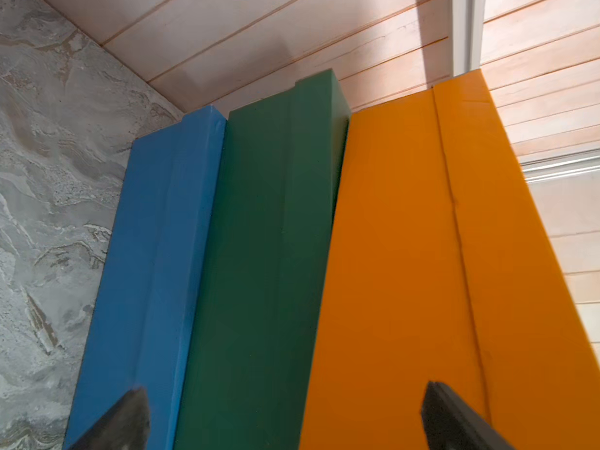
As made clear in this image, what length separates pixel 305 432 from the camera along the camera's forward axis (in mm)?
180

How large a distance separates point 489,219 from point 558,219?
66.0cm

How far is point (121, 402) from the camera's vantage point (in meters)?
0.08

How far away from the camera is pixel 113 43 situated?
0.37 meters

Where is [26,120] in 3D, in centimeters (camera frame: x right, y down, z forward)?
(-24.0, -8.6, 27.5)

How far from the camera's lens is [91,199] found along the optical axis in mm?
318

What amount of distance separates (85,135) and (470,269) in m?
0.36

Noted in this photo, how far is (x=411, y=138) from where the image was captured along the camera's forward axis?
9.67 inches

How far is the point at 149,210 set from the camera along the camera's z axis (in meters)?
0.32

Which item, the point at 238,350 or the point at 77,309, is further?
the point at 77,309

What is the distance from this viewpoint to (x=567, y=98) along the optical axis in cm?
53.4

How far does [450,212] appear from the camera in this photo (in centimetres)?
20.7

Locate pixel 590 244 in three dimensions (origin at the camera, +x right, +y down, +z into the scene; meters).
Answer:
(0.576, 0.035, 0.672)

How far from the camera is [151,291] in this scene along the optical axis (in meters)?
0.28

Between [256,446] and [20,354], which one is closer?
[256,446]

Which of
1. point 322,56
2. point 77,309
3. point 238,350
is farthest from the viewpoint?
point 322,56

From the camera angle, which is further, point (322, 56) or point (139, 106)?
point (322, 56)

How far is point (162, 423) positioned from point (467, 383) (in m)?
0.20

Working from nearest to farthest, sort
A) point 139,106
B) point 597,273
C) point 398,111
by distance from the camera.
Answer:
point 398,111 → point 139,106 → point 597,273

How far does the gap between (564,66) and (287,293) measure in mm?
518

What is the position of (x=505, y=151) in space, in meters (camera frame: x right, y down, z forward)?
(0.130, -0.044, 0.211)

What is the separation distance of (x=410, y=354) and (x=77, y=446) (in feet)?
0.50

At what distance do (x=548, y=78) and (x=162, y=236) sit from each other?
574 mm
